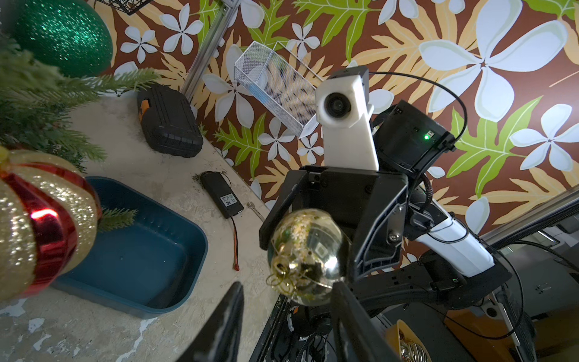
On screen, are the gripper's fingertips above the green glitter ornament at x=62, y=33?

no

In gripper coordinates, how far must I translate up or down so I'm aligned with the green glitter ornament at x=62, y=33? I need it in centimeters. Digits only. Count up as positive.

11

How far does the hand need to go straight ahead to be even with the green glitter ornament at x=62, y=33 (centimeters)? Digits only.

11

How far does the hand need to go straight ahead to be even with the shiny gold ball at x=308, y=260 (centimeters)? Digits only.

2

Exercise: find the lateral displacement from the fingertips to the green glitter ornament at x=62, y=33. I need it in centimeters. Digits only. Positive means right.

-16

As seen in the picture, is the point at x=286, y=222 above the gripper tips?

yes

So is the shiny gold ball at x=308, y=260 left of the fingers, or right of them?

right

